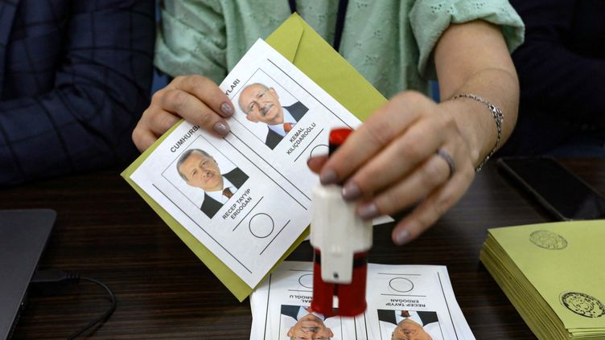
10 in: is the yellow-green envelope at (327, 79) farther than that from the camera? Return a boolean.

True

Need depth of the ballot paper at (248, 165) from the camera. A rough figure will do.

27 in.

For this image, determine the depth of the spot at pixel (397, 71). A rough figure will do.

38 in.

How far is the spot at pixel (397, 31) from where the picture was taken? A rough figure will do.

37 in.

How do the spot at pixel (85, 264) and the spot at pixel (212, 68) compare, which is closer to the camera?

The spot at pixel (85, 264).

